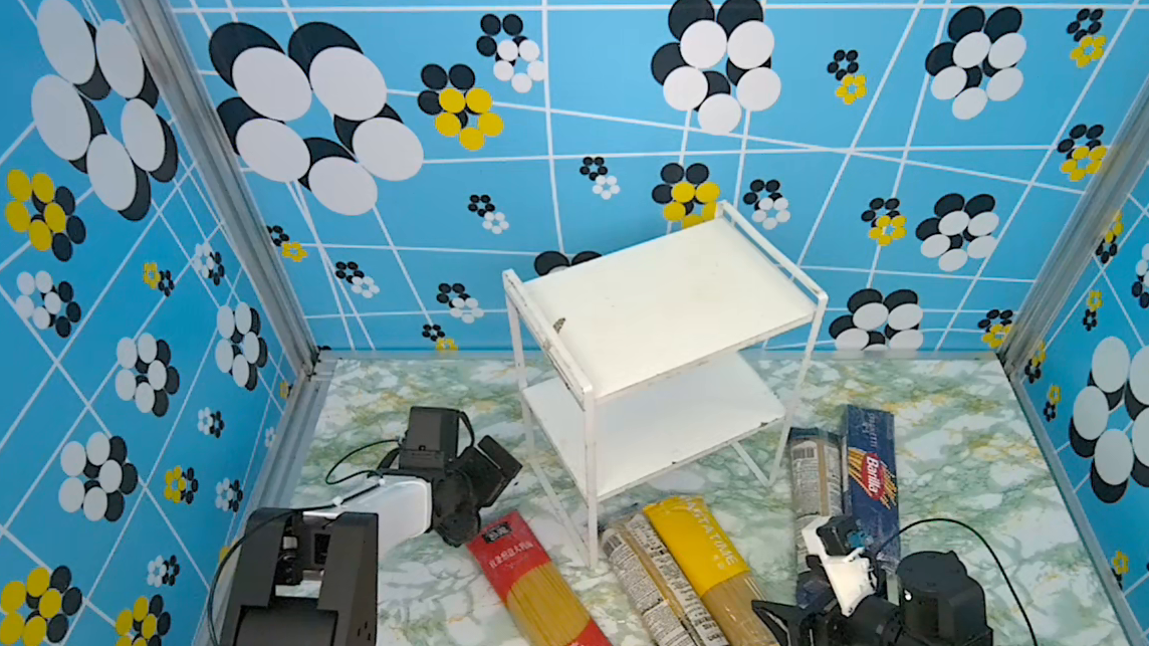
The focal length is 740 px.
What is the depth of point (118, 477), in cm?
82.1
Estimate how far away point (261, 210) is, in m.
1.053
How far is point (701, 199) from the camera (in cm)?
105.2
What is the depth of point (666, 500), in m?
1.022
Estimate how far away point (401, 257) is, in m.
1.123
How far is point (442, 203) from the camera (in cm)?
105.7
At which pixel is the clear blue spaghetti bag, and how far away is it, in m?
(644, 569), 0.942 m
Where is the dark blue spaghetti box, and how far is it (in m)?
(862, 428), 1.083 m
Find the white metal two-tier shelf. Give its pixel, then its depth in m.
(642, 358), 0.766 m
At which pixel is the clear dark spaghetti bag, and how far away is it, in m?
(817, 457), 1.055 m
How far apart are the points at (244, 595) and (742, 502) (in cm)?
68.6
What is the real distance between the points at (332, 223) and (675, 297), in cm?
56.2
